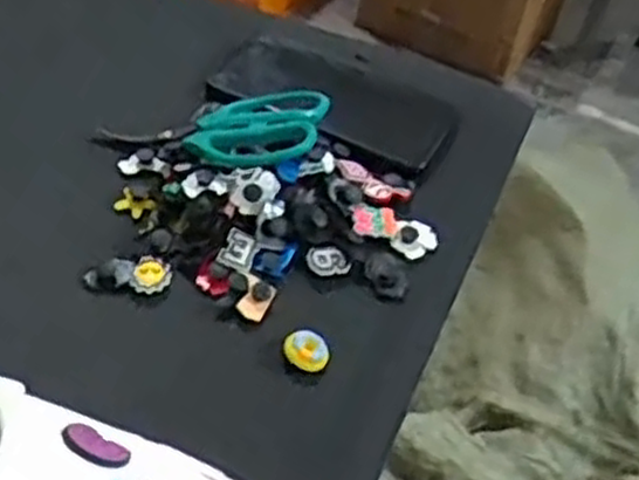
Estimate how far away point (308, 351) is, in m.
0.464
